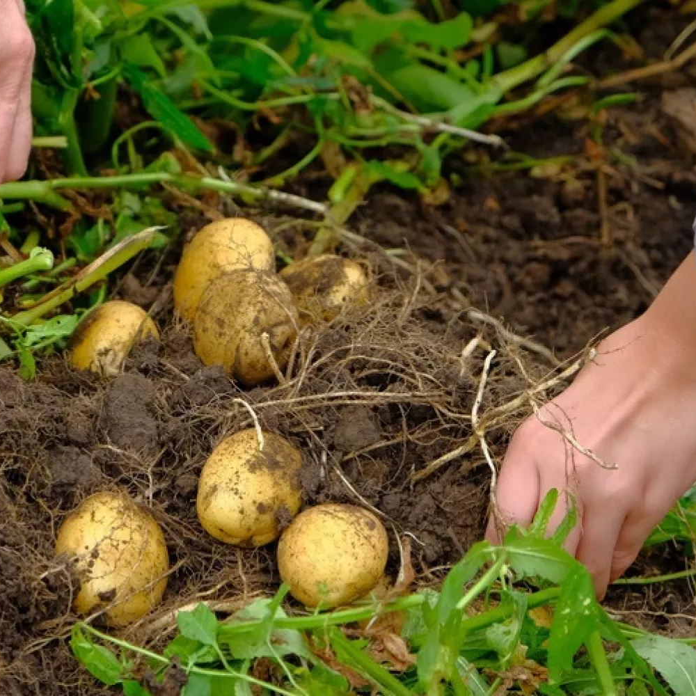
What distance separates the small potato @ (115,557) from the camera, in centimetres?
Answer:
76.3
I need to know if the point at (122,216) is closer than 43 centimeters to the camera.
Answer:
No
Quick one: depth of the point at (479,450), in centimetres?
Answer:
82.7
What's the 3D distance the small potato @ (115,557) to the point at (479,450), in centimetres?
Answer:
18.6
